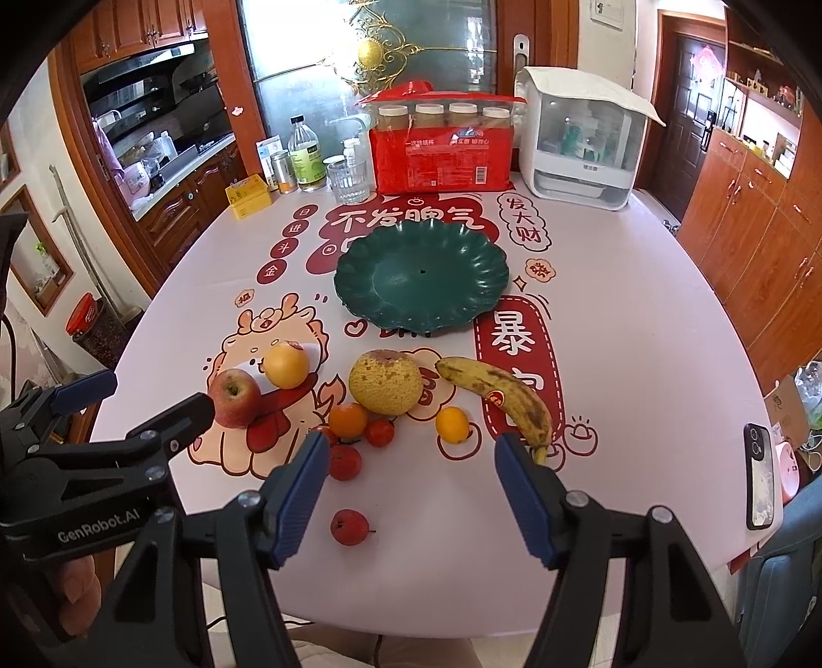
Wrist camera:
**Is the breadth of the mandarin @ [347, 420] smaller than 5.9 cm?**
Yes

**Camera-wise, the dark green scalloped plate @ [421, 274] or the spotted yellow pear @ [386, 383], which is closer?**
I'd say the spotted yellow pear.

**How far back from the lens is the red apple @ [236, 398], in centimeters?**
28.7 cm.

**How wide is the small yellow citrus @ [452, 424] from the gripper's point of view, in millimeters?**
Approximately 32 mm.

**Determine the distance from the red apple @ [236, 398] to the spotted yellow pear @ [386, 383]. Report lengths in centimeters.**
The distance is about 16.1 cm.

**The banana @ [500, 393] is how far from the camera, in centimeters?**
It's 29.6 cm away.

